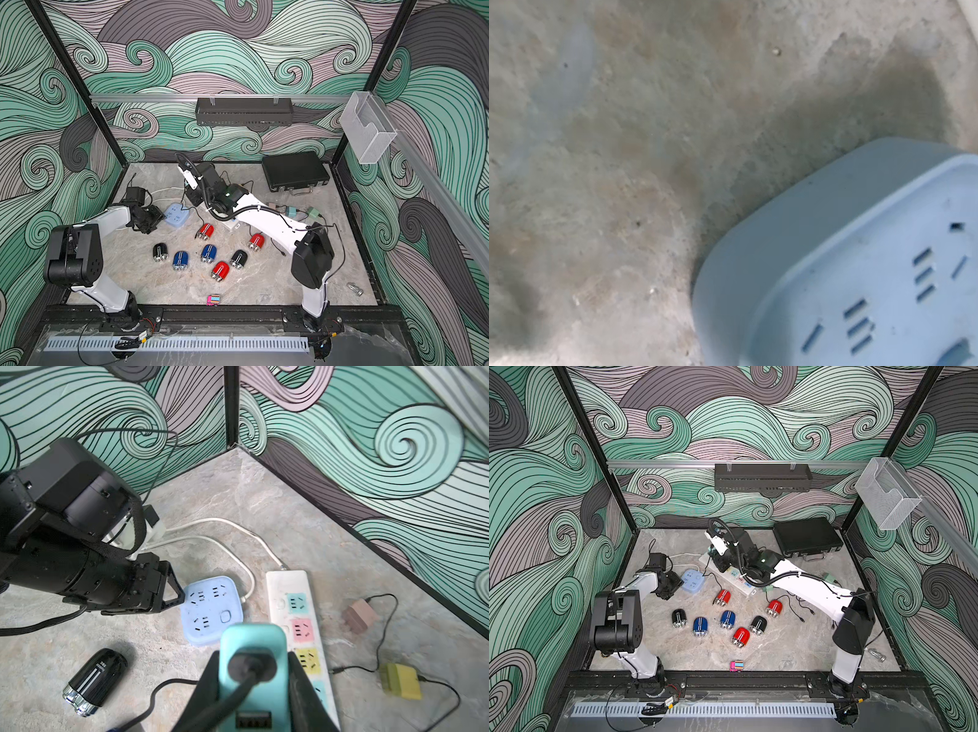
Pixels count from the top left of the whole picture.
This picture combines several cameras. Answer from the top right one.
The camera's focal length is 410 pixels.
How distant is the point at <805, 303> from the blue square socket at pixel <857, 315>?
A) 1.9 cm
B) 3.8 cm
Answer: A
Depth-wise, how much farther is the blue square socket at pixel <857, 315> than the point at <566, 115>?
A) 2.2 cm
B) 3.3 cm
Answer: A
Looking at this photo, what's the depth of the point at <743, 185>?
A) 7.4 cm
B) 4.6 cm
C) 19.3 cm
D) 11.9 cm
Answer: D
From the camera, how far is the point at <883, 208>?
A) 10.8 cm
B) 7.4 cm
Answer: A
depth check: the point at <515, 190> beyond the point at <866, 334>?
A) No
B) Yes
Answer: A
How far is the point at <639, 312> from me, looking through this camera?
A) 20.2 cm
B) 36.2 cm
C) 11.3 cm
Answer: C
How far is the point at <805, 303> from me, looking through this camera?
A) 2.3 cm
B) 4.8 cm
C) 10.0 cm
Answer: C
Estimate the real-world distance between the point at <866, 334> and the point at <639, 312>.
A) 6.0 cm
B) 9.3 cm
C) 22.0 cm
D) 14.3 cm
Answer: A
